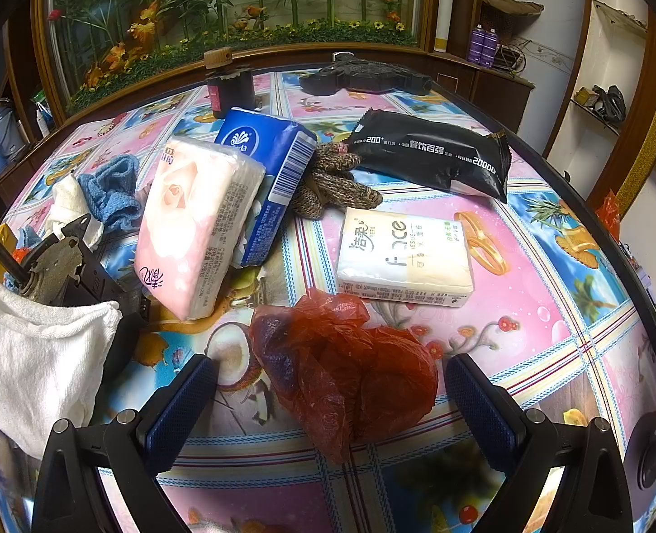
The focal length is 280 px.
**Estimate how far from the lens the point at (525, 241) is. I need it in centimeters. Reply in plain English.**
Seen from the camera, the point at (525, 241) lies at a depth of 15.6 centimeters.

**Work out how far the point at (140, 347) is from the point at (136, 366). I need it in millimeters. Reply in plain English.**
In the real scene, the point at (140, 347) and the point at (136, 366) are separated by 10 millimeters, point to point.

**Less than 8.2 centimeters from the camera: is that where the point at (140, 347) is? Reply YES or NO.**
NO

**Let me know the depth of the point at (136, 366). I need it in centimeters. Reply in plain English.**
The point at (136, 366) has a depth from the camera of 10.7 centimeters.

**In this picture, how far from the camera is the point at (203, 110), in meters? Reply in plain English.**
Measured from the camera, the point at (203, 110) is 0.320 meters away.

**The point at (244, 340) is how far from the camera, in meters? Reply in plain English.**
The camera is separated from the point at (244, 340) by 0.119 meters.

